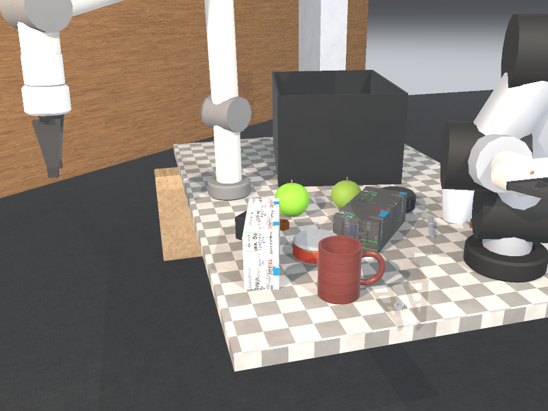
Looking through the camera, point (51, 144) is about 87 cm away.
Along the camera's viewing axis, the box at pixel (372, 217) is 96 cm out.
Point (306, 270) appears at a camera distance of 91 cm.
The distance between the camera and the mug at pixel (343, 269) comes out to 79 cm.
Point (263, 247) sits 83 cm from the camera.
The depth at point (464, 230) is 105 cm.
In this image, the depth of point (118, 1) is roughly 92 cm.
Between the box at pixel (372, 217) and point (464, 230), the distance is 22 cm.
